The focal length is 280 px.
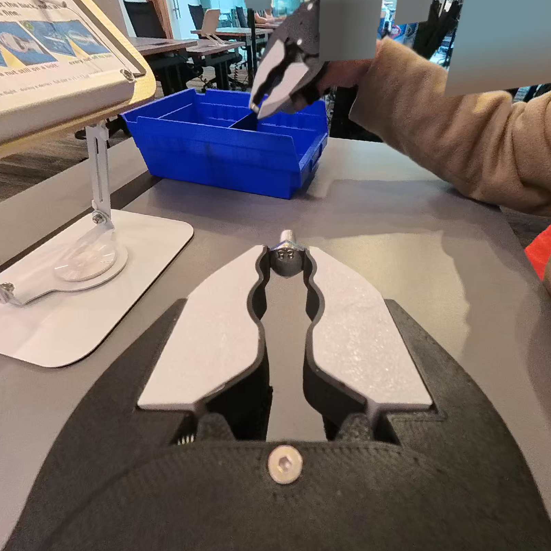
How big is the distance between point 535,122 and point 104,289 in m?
0.553

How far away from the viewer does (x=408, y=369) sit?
0.069m

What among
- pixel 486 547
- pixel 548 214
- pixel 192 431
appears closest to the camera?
pixel 486 547

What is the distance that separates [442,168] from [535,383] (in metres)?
0.325

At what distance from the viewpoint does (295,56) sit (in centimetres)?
38.2

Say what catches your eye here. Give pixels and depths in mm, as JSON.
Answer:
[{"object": "bin", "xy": [222, 154], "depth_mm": 421}, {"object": "tan sleeve", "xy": [457, 143], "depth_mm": 385}, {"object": "silver bolt", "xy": [286, 257], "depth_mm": 131}, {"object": "grey table", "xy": [386, 264], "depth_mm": 335}, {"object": "white stand", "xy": [65, 285], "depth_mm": 304}, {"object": "slanted instruction board", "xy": [29, 36], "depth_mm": 233}]

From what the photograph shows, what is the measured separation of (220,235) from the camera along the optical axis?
37.9cm

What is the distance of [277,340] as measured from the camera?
261 mm

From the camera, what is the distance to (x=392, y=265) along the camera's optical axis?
1.092 feet

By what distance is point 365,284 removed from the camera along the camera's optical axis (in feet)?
0.322

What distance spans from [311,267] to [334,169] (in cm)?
47.9

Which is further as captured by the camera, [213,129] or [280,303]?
[213,129]

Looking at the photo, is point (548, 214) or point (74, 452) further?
point (548, 214)

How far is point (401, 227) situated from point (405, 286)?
121 millimetres

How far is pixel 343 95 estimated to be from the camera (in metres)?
1.530

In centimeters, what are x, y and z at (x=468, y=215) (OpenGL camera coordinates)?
(29.8, 9.1, -41.0)

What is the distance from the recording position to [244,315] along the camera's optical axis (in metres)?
0.087

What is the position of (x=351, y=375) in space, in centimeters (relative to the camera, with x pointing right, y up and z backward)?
(1.9, -2.5, -6.8)
